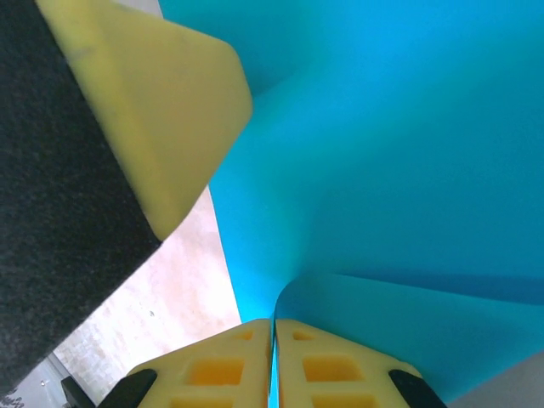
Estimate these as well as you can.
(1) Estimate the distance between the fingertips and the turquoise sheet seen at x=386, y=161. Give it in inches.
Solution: 2.2
